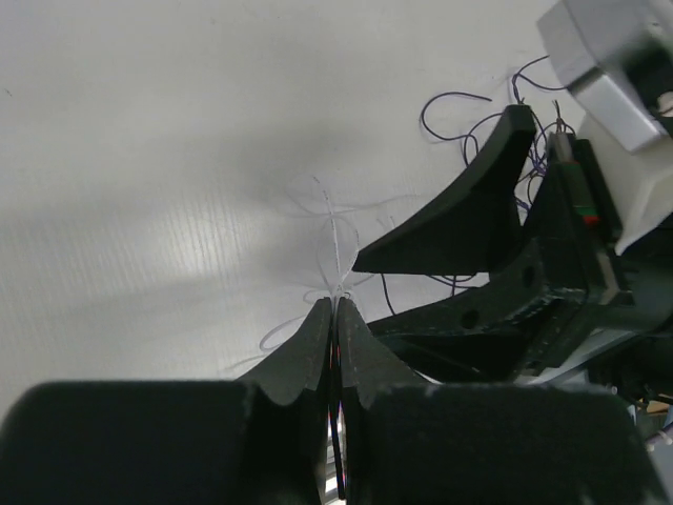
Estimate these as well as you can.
Operator: Need to know the nearer one: the point at (226,209) or the point at (286,355). Answer in a sentence.
Robot: Of the point at (226,209) and the point at (286,355), the camera is closer to the point at (286,355).
Operator: The point at (616,324) closer than the point at (512,128)? Yes or no?
Robot: yes
Operator: Estimate the extra distance from the camera to the point at (227,362) compared with the point at (579,306). Report lengths in millimeters. A rough figure will do. Answer in a sentence.
Robot: The difference in camera distance, the point at (227,362) minus the point at (579,306), is 167 millimeters.
Operator: The point at (495,77): more than 250 millimeters from the lens or not? Yes or no?
Robot: yes
Operator: Roughly how far is the point at (616,324) from the point at (495,77) in the actual scene in millimeters? A rough figure will do. Answer in a sentence.
Robot: The straight-line distance between the point at (616,324) and the point at (495,77) is 327 millimeters.
